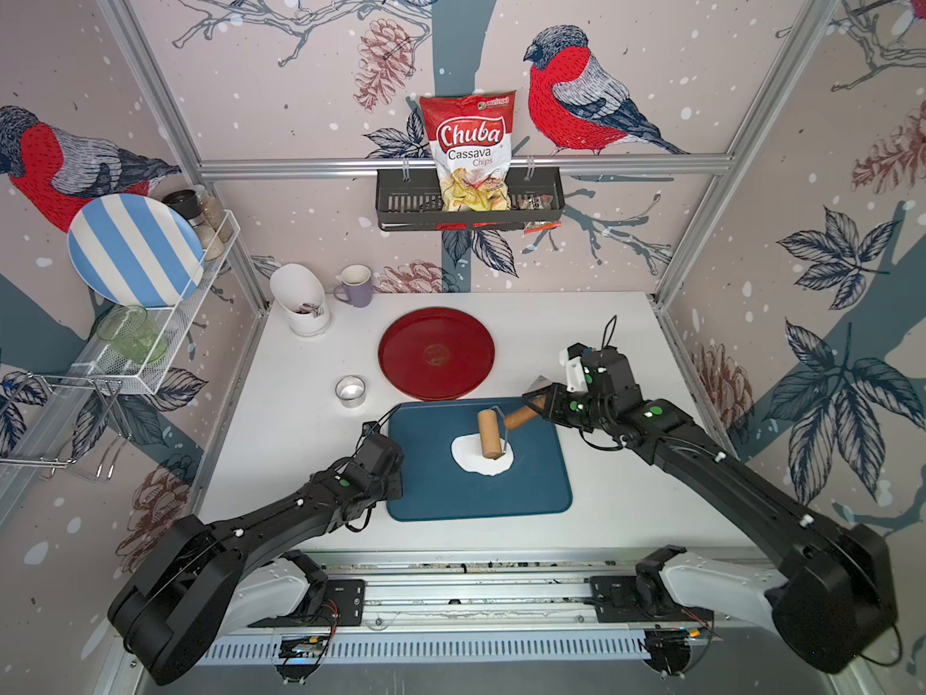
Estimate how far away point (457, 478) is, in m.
0.896
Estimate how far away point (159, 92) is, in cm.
81.0
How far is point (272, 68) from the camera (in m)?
0.821
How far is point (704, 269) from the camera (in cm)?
108.9
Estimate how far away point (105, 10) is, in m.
0.710
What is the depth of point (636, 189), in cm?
105.0
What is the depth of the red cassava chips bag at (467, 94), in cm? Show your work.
True size: about 18.5 cm
Endpoints: (419, 97), (515, 90)
Size in pixels = sqrt((515 - 419)^2 + (97 - 90)^2) = 96 px
Focal length: about 420 px
Distance from the camera = focal length * true size / size in pixels = 420 * 18.5 / 96 = 80.9 cm
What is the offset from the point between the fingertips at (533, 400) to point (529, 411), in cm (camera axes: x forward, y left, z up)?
-2.6, 1.3, -1.7
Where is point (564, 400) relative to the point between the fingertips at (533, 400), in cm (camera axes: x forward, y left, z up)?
-9.9, -3.2, 1.5
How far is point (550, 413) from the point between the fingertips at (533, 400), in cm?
11.3
